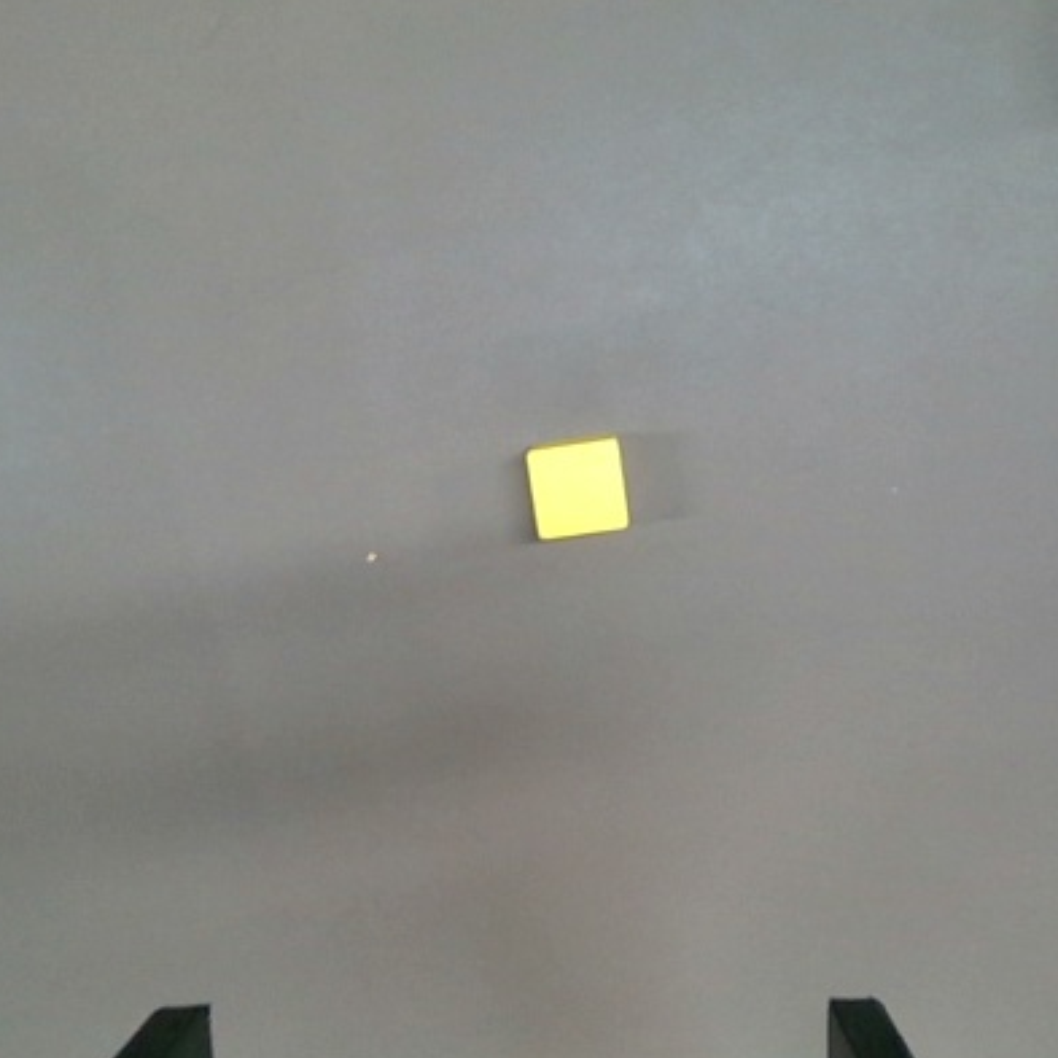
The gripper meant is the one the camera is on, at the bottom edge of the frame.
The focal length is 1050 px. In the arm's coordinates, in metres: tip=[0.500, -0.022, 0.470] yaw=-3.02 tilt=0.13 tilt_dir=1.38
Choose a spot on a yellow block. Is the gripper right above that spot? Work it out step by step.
Yellow block: at (574, 475)
Where the gripper would land: (597, 550)
Error right in the picture ~ -0.011 m
Error up in the picture ~ 0.049 m
Picture right, in the arm's axes = (cos(yaw), sin(yaw)) = (cos(-3.02), sin(-3.02)) = (-0.993, -0.121)
Picture up, in the arm's axes = (-sin(yaw), cos(yaw)) = (0.121, -0.993)
Move = error right * picture right + error up * picture up = -0.011 * (-0.993, -0.121) + 0.049 * (0.121, -0.993) = (0.017, -0.047) m
New position = tip + move = (0.500, -0.022) + (0.017, -0.047) = (0.517, -0.069) m
Distance to move = sqrt(0.017**2 + (-0.047)**2) = 0.050 m
Lined up (within 0.02 m)? 0.050 >= 0.02, so no
